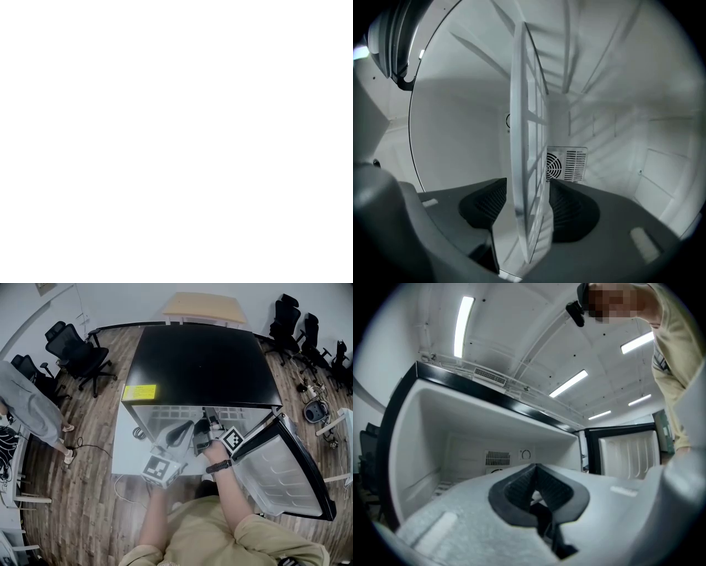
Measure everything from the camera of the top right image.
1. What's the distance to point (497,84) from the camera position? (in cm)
12.2 centimetres
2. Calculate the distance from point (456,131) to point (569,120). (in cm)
23.6 centimetres
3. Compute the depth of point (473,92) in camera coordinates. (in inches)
5.2 inches
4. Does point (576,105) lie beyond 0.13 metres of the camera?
Yep
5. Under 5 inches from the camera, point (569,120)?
Nope
